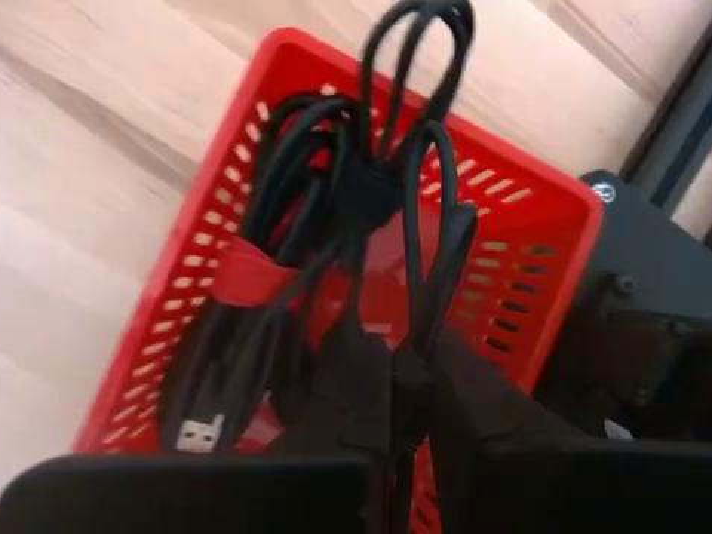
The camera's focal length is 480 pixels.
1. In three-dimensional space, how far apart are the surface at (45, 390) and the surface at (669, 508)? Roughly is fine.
Approx. 0.20 m
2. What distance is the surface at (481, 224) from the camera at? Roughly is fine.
Approx. 0.19 m
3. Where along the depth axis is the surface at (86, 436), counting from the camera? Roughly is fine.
Approx. 0.13 m
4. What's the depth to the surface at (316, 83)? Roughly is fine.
Approx. 0.14 m
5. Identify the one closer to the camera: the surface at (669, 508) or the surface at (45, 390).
The surface at (669, 508)
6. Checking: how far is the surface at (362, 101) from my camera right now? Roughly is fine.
Approx. 0.13 m
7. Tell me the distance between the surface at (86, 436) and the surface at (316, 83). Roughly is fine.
Approx. 0.12 m
